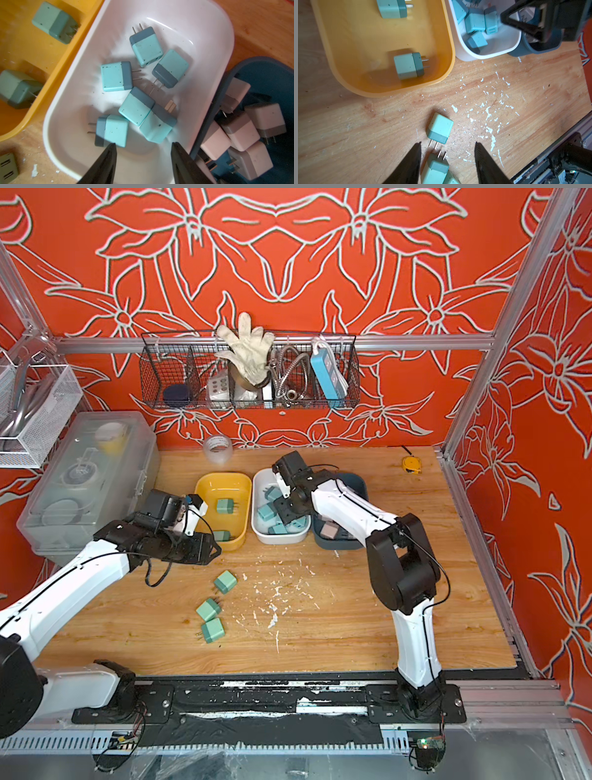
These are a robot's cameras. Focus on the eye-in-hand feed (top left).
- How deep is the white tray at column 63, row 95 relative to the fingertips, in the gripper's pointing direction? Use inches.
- 1.9 inches.
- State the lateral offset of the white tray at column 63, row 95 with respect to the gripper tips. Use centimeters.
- 10.1 centimeters to the left.
